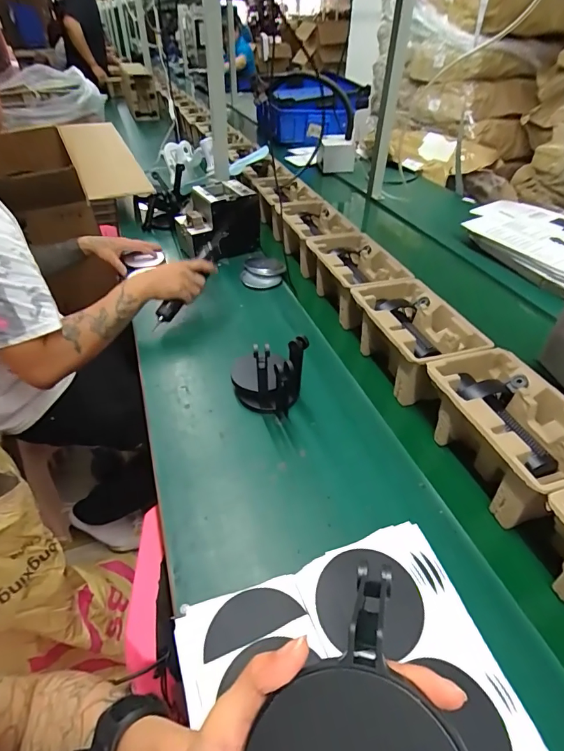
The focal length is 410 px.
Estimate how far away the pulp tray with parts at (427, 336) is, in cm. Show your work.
Opposite edges: (352, 296), (431, 384)
Actual size: about 20.7 cm
Size in pixels = sqrt((431 - 352)^2 + (384 - 296)^2) = 118 px
Depth = focal length * actual size / size in pixels = 410 * 20.7 / 118 = 71.9 cm
